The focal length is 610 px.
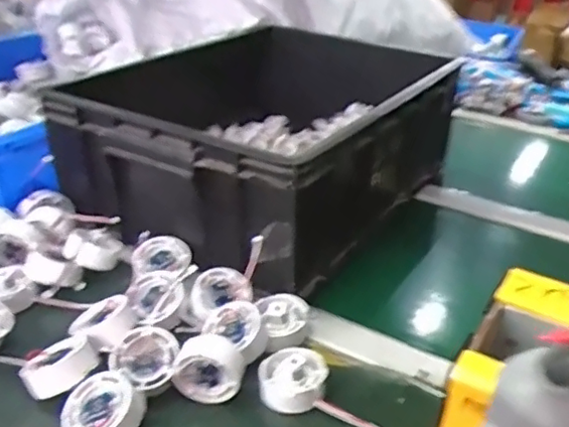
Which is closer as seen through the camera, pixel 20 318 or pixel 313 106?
pixel 20 318

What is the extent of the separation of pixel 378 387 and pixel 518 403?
34.3 cm

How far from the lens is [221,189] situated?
1.948ft

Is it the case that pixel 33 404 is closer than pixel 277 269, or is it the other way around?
pixel 33 404

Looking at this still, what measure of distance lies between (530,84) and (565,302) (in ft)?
3.23

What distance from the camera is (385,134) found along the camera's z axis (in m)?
0.69

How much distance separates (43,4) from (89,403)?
101.3 cm

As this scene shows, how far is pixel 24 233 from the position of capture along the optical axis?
71.8cm

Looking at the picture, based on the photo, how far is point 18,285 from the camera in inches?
25.93

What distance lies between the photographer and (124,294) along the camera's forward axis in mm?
597

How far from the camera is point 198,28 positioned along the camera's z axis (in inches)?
41.57

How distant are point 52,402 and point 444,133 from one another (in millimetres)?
645

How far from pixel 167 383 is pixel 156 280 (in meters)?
0.12

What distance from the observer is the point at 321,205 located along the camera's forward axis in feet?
2.05

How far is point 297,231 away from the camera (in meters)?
0.59

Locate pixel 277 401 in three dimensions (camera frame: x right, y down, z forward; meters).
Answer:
(-0.006, 0.156, 0.508)

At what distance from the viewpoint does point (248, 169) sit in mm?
574

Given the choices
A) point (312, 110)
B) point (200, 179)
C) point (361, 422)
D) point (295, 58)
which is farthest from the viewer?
point (312, 110)

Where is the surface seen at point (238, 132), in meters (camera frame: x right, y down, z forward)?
(-0.066, -0.116, 0.876)

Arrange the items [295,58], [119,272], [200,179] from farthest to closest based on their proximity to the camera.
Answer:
1. [295,58]
2. [119,272]
3. [200,179]

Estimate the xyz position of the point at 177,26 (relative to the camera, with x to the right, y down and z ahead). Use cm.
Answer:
(-19.2, -33.8, 111.4)

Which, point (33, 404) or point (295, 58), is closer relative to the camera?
point (33, 404)
